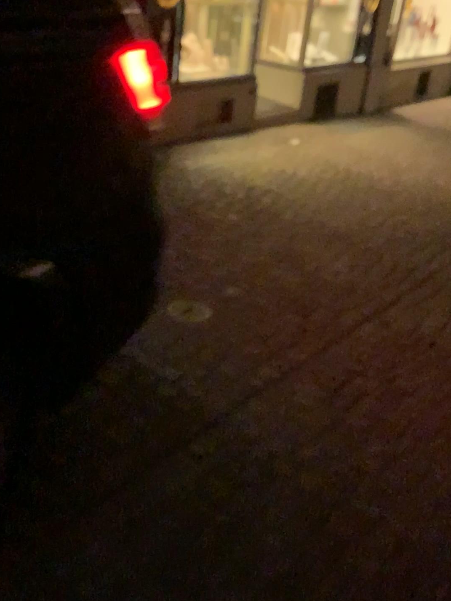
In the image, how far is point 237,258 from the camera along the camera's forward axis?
12.3 feet

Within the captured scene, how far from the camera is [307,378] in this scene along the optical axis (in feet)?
8.86

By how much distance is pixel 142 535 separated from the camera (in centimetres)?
178

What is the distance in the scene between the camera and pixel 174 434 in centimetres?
223

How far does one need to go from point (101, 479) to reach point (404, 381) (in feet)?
4.51

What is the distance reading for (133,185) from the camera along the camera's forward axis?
1587 mm

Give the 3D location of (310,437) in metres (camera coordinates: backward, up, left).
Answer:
(-2.30, -0.47, -0.29)

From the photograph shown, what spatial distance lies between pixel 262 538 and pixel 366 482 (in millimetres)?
454

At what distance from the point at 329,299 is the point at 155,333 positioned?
106 cm

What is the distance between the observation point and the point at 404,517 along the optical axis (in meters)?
1.95

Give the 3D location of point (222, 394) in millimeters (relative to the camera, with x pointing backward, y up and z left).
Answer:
(-2493, -342, 13)

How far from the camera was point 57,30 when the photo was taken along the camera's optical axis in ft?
4.50

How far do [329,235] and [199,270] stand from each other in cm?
123

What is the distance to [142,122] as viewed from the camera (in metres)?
1.57

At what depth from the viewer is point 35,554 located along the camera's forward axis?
5.47ft

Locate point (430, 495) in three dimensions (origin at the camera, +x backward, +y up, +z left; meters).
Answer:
(-2.06, -0.59, -0.62)

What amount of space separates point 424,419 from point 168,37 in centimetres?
160
